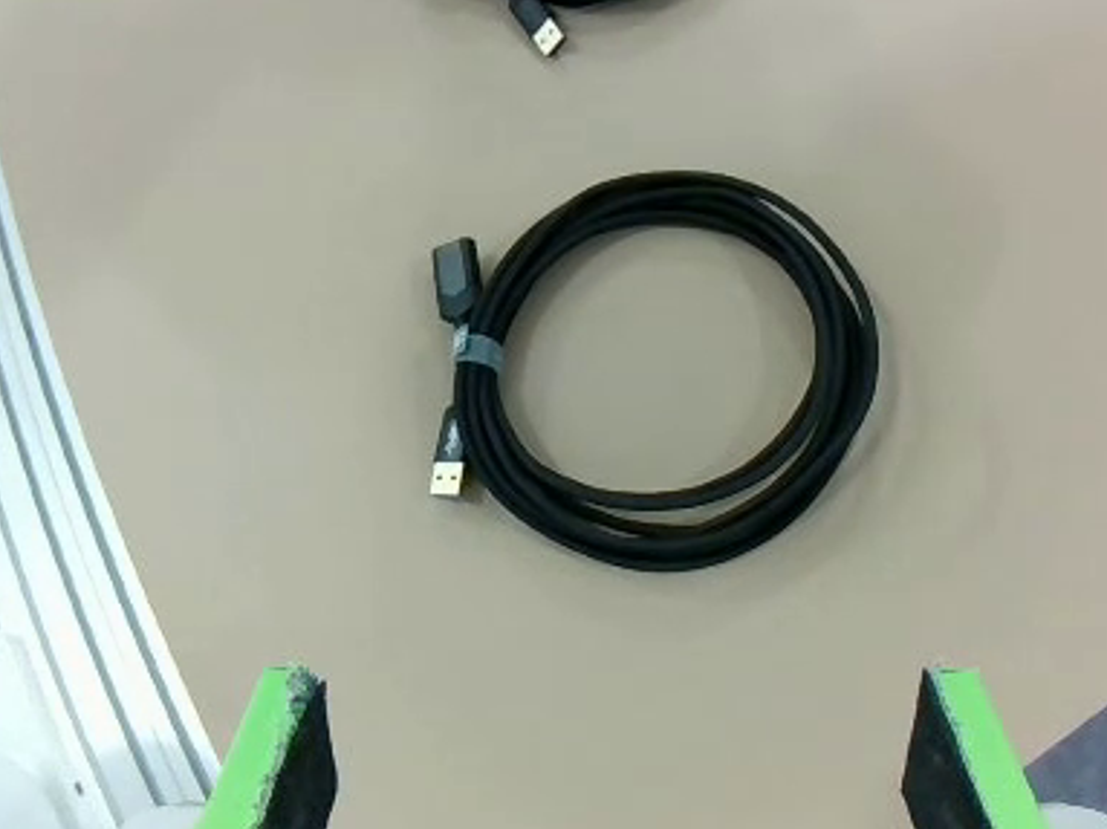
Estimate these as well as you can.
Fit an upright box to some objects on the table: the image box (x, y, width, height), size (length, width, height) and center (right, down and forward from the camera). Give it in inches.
1. coiled black USB cable: [431, 173, 448, 399], [6.3, 5.9, 0.8], [1.4, -0.8, 14.8] in

